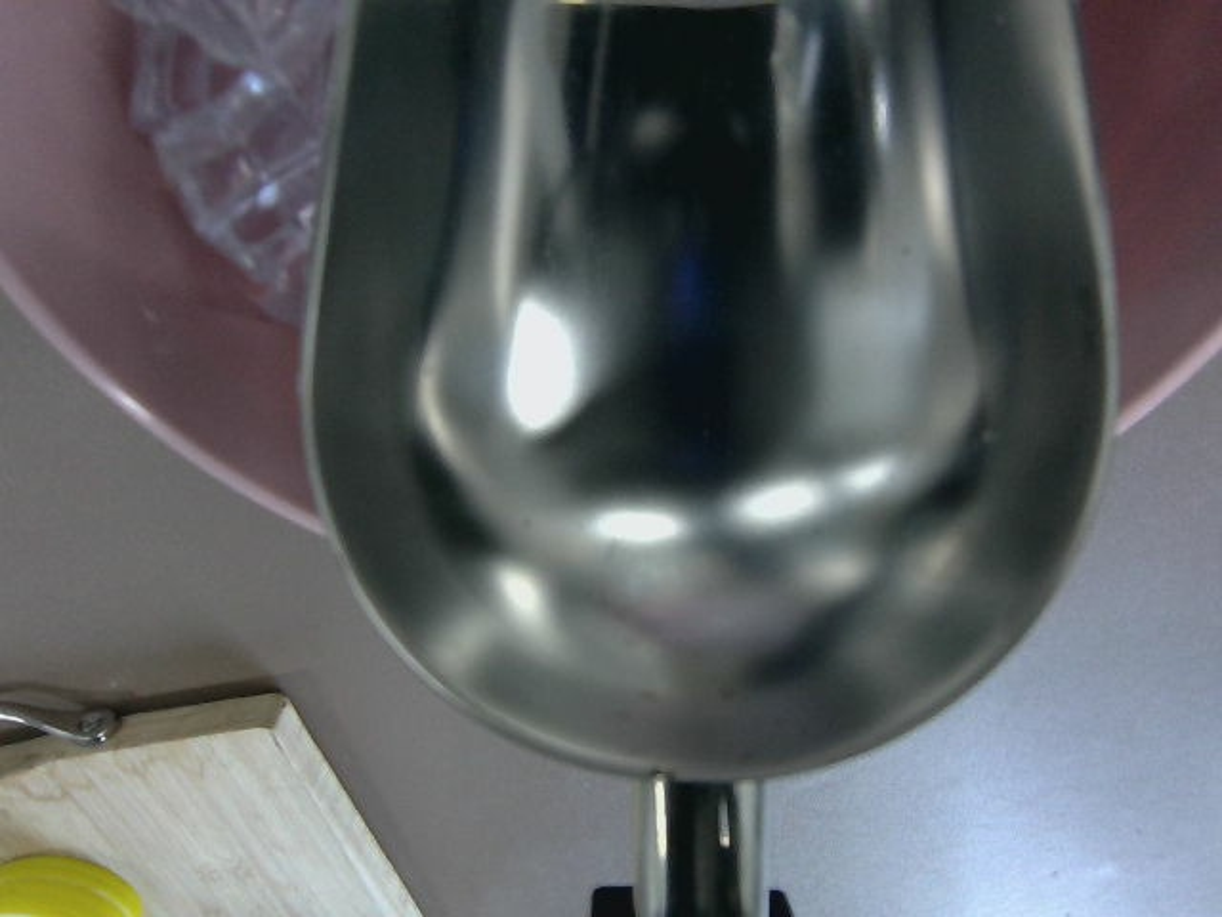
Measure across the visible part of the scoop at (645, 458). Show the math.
Real size ≈ 10.9 cm
Opposite edges: (312, 458), (1102, 458)
Apparent size = 1102 - 312 = 790 px
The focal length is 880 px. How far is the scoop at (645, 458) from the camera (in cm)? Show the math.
Depth = focal length × real size / apparent size = 880 × 10.9 / 790 = 12.1 cm
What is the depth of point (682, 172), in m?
0.12
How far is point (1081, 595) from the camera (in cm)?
28.4
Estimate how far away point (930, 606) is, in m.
0.12
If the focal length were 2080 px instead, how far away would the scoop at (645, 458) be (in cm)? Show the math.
Depth = focal length × real size / apparent size = 2080 × 10.9 / 790 = 28.7 cm
